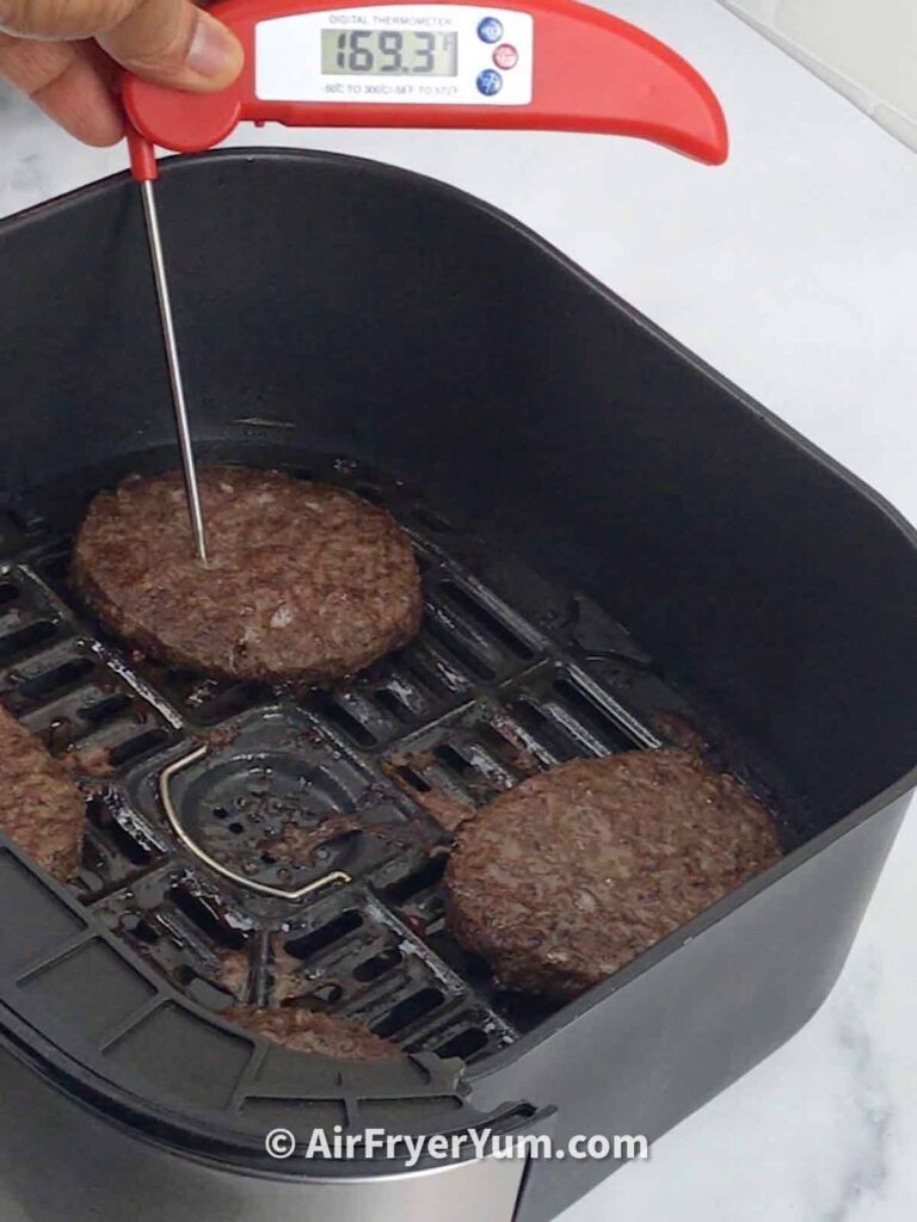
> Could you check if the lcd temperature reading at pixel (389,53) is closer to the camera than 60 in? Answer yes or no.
Yes.
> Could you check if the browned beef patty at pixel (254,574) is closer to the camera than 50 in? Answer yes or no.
Yes.
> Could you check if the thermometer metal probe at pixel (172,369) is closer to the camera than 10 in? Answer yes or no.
No.
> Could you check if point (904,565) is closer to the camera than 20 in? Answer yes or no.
No.
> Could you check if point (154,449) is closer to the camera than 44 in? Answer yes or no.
Yes.
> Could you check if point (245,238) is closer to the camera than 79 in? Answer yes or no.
Yes.
